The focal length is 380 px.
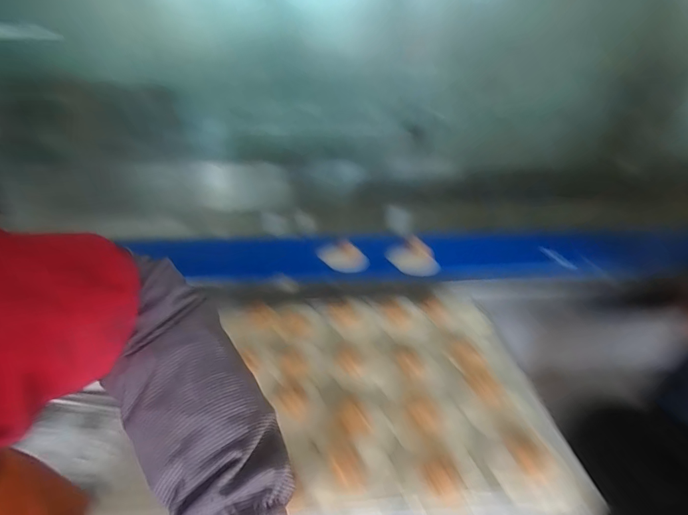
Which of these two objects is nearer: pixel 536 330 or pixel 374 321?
pixel 374 321

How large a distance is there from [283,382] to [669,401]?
33.27 inches

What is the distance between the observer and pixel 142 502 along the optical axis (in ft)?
1.473

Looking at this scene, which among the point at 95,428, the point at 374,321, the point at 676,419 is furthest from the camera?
the point at 95,428

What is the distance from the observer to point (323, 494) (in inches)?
17.81

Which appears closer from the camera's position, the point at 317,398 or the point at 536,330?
the point at 317,398

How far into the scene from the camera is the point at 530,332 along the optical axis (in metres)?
0.972

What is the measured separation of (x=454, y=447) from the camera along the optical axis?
0.501 metres

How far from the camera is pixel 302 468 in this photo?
0.471 m

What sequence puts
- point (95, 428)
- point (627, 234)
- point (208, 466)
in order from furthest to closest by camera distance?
point (95, 428) → point (627, 234) → point (208, 466)

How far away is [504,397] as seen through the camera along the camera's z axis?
0.548 m

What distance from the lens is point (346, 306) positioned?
759 mm

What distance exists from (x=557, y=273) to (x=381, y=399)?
25.29 inches

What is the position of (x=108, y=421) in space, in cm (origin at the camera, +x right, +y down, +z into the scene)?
(-93.1, 64.8, 148.9)

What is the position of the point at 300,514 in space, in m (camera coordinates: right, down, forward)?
(-0.051, 0.303, 0.443)

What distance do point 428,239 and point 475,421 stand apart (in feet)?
2.007

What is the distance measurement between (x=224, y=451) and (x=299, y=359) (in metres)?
0.381

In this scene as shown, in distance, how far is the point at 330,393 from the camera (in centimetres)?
56.6

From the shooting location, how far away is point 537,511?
45.1 cm

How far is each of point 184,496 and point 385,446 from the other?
1.045ft

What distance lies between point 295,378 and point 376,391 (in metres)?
0.127

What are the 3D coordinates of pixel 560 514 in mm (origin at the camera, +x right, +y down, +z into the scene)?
(257, 305, 447)

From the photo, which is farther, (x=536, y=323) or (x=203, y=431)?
(x=536, y=323)
